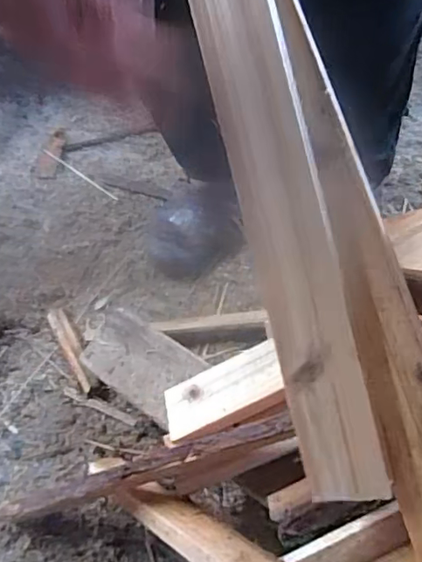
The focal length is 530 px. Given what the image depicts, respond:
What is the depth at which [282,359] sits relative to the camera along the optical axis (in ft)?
1.120

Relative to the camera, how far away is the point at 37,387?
612 mm

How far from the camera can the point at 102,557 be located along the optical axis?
1.623 ft

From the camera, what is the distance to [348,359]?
325mm

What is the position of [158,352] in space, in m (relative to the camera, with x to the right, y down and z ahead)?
(-0.050, 0.069, 0.537)

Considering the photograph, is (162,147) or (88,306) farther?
(162,147)

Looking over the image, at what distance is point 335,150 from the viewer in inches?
12.93

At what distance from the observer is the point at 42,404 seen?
598 millimetres

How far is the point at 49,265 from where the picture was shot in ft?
2.363

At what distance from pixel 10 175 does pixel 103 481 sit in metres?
0.564

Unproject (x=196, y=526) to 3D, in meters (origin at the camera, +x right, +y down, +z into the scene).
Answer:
(-0.010, 0.183, 0.410)

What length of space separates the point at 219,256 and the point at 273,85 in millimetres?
369

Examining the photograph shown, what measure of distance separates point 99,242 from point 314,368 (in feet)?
1.526

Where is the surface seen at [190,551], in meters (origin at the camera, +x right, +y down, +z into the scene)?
(-0.014, 0.194, 0.397)

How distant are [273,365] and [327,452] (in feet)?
0.381

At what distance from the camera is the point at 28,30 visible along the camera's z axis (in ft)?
0.984

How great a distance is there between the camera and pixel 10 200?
0.810 meters

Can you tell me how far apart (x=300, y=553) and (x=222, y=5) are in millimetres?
371

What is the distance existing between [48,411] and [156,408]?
5.92 inches
